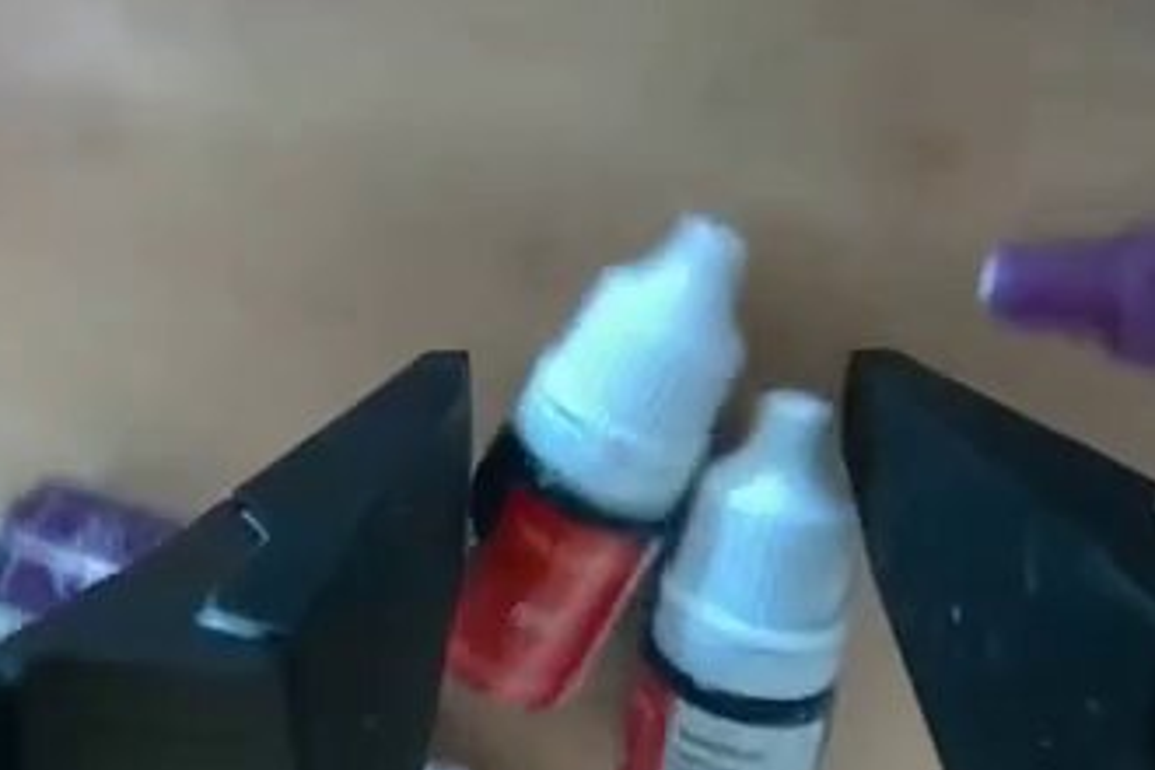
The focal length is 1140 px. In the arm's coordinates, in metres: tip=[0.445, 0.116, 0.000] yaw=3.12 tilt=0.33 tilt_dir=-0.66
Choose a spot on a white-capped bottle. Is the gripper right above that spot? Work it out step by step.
White-capped bottle: at (726, 743)
Going straight down, the gripper lands at: (687, 419)
Error right in the image ≈ 0.006 m
Error up in the image ≈ -0.028 m
Image right, in the arm's axes = (cos(yaw), sin(yaw)) = (cos(3.12), sin(3.12)) = (-1.000, 0.022)
Image up, in the arm's axes = (-sin(yaw), cos(yaw)) = (-0.022, -1.000)
Move = error right × image right + error up × image up = 0.006 × (-1.000, 0.022) + (-0.028) × (-0.022, -1.000) = (-0.005, 0.028) m
Target = tip + move = (0.445, 0.116) + (-0.005, 0.028) = (0.440, 0.144) m
Length of the move = √((-0.005)² + 0.028²) = 0.028 m
Lined up (within 0.02 m)? 0.028 ≥ 0.02, so no
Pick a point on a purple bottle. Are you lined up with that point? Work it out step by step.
Purple bottle: at (71, 533)
Going straight down, the gripper lands at: (687, 419)
Error right in the image ≈ -0.065 m
Error up in the image ≈ -0.016 m
Image right, in the arm's axes = (cos(yaw), sin(yaw)) = (cos(3.12), sin(3.12)) = (-1.000, 0.022)
Image up, in the arm's axes = (-sin(yaw), cos(yaw)) = (-0.022, -1.000)
Move = error right × image right + error up × image up = -0.065 × (-1.000, 0.022) + (-0.016) × (-0.022, -1.000) = (0.065, 0.015) m
Target = tip + move = (0.445, 0.116) + (0.065, 0.015) = (0.510, 0.131) m
Length of the move = √(0.065² + 0.015²) = 0.067 m
Lined up (within 0.02 m)? 0.067 ≥ 0.02, so no
